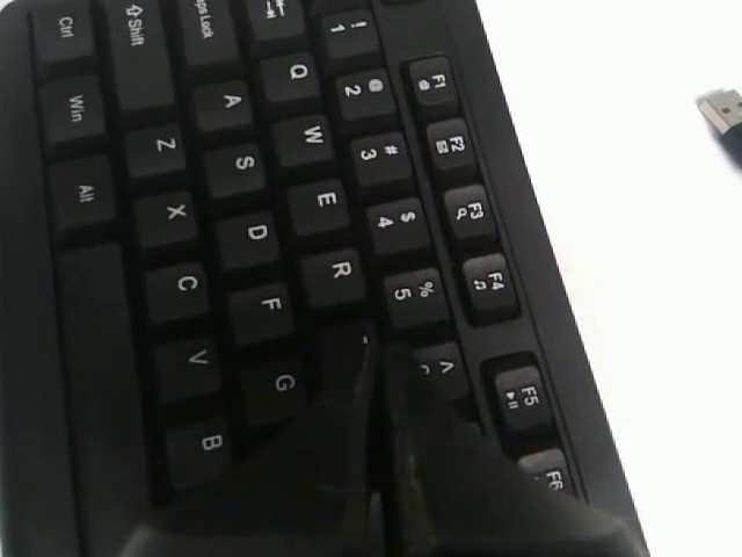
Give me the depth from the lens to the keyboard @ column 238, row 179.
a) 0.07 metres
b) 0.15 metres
b
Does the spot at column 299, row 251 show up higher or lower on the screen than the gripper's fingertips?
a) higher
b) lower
a
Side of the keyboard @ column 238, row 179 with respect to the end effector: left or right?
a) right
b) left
b
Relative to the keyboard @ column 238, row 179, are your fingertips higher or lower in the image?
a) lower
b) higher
a
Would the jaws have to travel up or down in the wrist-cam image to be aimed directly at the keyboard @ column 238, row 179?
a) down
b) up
b
